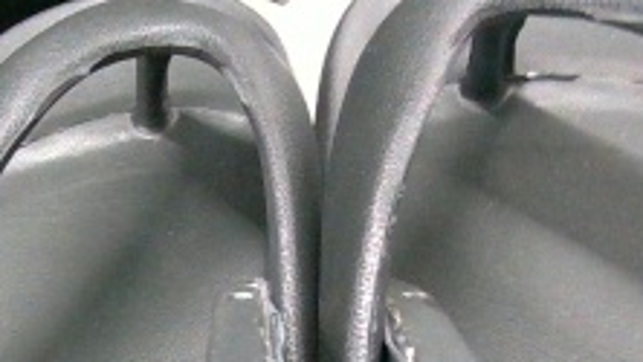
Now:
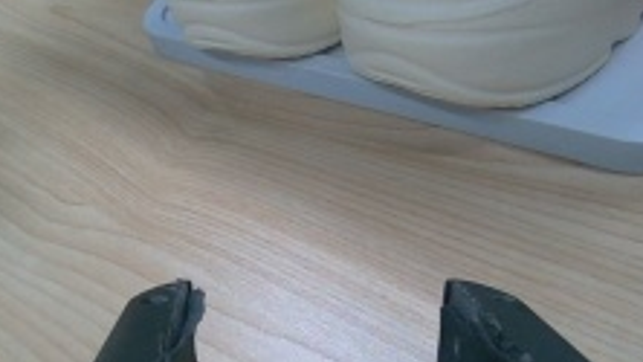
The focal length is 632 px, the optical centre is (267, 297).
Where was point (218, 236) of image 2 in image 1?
out of view
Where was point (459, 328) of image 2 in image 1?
on the gripper
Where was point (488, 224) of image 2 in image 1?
out of view
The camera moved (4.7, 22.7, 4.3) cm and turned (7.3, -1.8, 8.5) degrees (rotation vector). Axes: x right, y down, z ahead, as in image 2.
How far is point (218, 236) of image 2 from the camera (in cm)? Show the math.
Same point in image 1: out of view, so can't triangulate
Estimated depth ≈ 21.9 cm
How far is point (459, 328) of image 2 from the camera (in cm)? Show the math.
Same point in image 1: it moves with the camera, so can't triangulate
Estimated depth ≈ 9.3 cm
